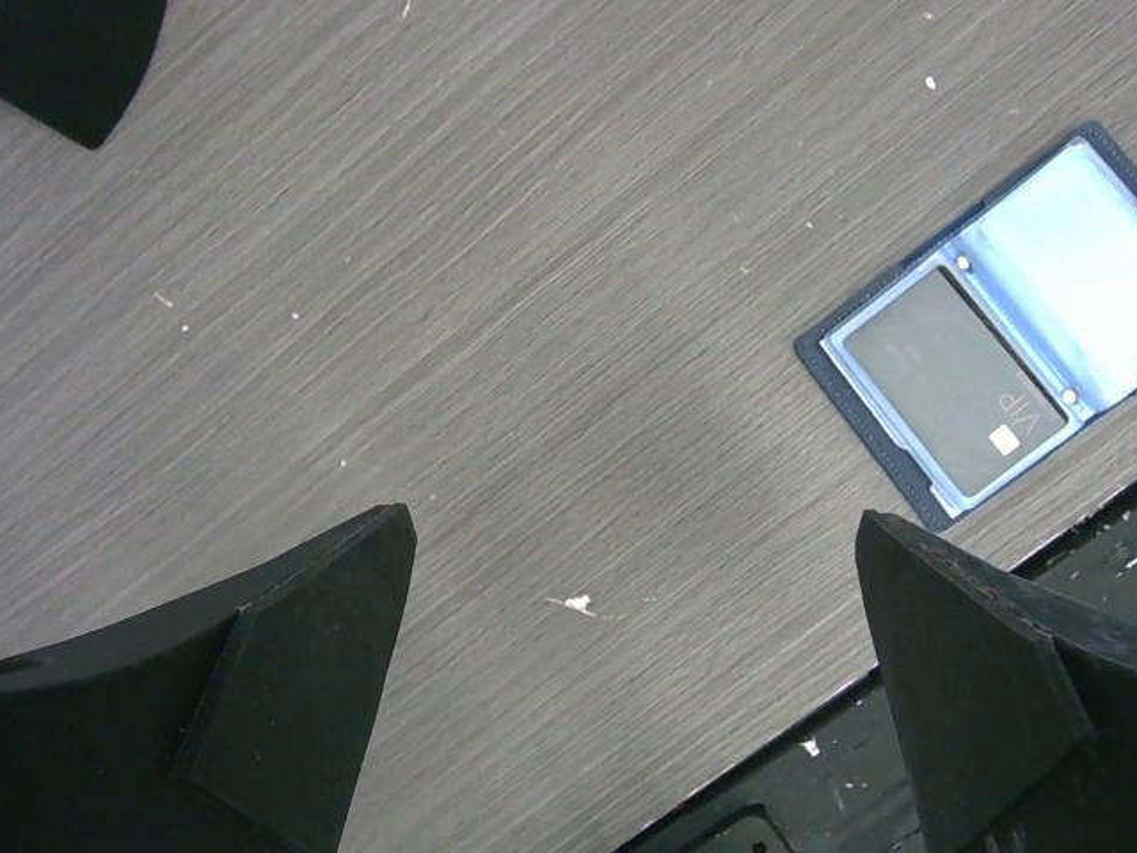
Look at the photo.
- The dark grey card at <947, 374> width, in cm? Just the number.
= 5.2
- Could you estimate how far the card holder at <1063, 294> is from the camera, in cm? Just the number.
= 31.7
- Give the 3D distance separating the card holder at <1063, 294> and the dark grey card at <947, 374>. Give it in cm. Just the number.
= 5.7
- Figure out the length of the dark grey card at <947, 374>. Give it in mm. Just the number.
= 84
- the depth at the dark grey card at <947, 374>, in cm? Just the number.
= 32.1
